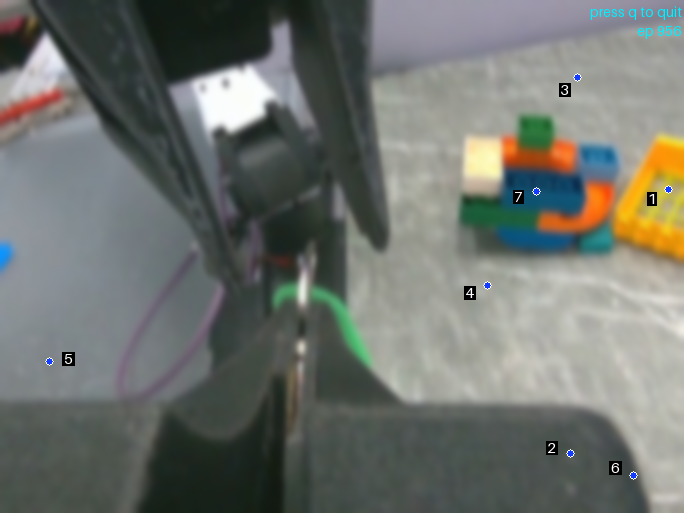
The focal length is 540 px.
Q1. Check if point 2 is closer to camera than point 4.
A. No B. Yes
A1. B

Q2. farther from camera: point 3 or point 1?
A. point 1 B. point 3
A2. B

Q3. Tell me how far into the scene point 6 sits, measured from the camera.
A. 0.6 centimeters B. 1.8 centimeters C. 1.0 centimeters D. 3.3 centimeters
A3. D

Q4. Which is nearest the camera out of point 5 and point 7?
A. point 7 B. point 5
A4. A

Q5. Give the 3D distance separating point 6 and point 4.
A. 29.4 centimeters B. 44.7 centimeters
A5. B

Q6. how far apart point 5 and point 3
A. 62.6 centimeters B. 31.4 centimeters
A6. A

